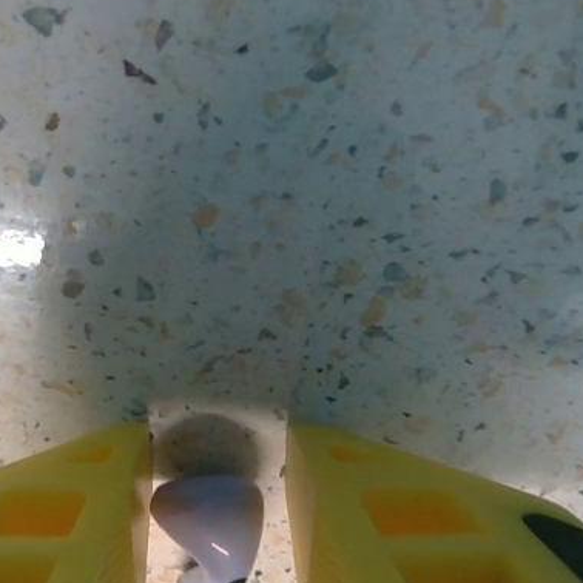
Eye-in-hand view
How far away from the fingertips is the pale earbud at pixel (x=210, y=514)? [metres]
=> 0.010 m
